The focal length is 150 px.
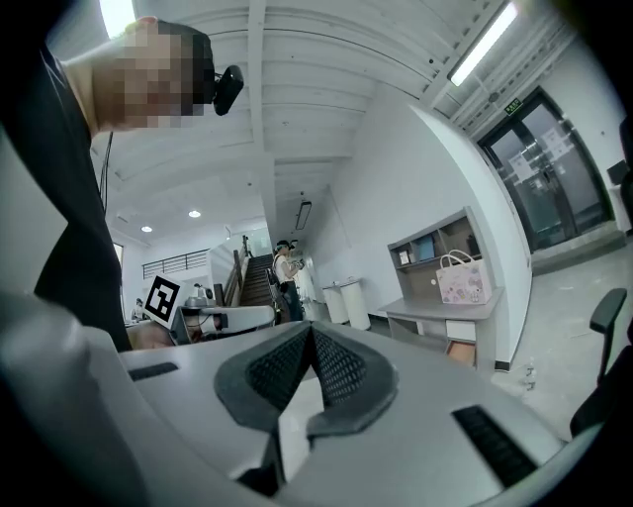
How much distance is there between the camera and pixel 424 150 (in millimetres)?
995

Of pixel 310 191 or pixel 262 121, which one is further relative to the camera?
pixel 310 191

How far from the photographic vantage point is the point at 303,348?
94 mm

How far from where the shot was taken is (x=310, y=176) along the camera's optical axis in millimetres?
2533

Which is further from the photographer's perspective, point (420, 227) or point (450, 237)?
point (420, 227)

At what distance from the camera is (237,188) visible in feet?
8.40

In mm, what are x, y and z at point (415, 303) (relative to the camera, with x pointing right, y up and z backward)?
(909, -495, -1175)

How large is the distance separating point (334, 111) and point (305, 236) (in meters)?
3.80

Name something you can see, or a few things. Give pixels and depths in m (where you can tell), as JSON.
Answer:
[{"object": "desk", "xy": [445, 311], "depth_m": 0.780}, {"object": "drawer", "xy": [460, 349]}]

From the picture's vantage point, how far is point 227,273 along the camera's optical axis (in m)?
3.77

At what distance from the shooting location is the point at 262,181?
206.3 centimetres

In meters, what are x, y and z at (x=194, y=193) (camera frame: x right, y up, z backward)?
(-2.294, 1.048, -2.258)

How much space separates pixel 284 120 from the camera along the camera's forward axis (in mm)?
1436

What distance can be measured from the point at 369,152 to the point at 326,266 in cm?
273.2

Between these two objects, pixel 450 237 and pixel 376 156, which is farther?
pixel 376 156

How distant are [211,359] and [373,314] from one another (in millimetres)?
2568

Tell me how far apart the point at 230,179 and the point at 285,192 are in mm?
1033

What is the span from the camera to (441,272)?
89.2cm
